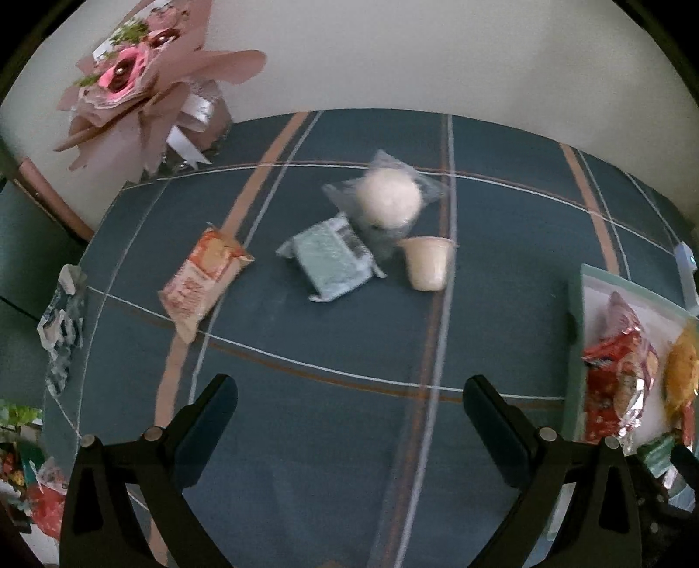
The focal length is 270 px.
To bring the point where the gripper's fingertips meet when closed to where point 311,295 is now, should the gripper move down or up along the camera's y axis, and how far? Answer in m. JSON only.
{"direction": "up", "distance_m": 0.039}

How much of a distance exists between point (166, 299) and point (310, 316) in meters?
0.14

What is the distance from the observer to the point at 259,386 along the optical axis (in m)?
0.20

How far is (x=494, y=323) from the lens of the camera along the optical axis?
0.619 ft

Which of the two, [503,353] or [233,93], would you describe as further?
[233,93]

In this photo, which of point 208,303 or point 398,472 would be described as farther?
point 208,303

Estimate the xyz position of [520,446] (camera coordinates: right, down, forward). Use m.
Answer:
(0.051, 0.043, 0.059)

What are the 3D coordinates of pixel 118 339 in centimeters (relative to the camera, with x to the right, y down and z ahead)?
(-27.9, 4.8, 23.6)

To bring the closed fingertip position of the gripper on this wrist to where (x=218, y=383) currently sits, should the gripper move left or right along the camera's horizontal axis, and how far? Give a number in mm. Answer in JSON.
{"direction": "left", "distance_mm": 48}

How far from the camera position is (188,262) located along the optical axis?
0.684ft

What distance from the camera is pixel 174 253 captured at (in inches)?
10.66

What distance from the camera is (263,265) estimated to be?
0.789ft

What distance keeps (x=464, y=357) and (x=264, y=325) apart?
0.525 feet

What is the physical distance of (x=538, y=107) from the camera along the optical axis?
0.24 metres

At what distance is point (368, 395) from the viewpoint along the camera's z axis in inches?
7.21

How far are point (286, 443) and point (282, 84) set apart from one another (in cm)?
47.2

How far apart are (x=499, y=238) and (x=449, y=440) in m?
0.18

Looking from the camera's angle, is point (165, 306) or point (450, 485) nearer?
point (450, 485)

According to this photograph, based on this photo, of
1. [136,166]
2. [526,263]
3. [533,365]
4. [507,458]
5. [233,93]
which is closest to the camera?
[507,458]

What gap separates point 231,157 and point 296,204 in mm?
177

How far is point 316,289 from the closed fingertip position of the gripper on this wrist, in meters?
0.09

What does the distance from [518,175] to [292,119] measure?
13.34 inches

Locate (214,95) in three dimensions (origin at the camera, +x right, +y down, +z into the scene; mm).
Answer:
(-169, -258, 234)

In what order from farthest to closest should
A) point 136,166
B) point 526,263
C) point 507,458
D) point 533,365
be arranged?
point 136,166, point 526,263, point 533,365, point 507,458

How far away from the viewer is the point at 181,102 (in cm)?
18.0

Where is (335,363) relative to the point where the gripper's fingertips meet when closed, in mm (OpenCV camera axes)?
(-9, 12, 65)

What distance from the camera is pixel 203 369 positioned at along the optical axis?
207 millimetres
